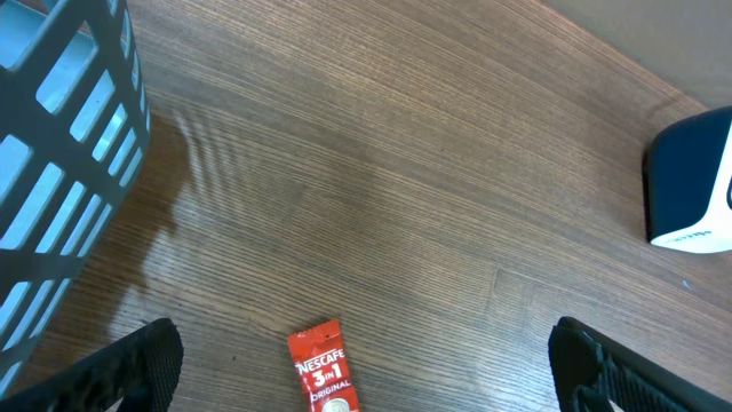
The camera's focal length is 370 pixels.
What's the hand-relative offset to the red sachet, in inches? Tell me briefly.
Travel 1.3 in left, 4.3 in down and 4.0 in forward.
